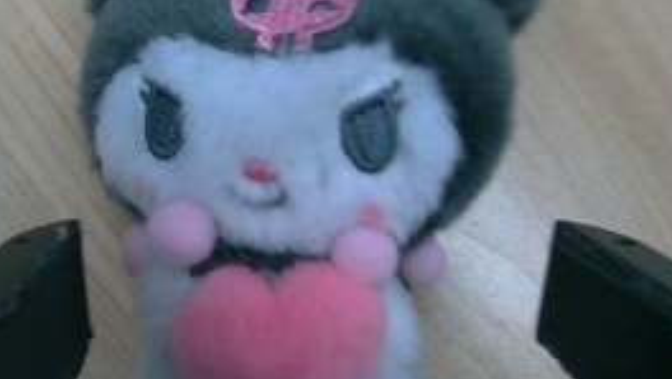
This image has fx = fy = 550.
[request] Measure the surface at 255,181 to the small plush doll at 286,227, straight line. [metres]
[reply] Approximately 0.010 m.
[request] Can you see whether the surface at 278,359 or the surface at 604,141 is farther from the camera?
[reply] The surface at 604,141.
[request] Depth of the small plush doll at 286,227 from the viewer? [metres]
[reply] Approximately 0.077 m.
[request] What's the length of the vector from the surface at 278,359 to the surface at 31,59? [metres]
[reply] Approximately 0.097 m.
[request] Distance of the surface at 62,11 from the lens? [metres]
[reply] Approximately 0.121 m.
[request] Depth estimate for the surface at 273,57, please. [metres]
[reply] Approximately 0.089 m.
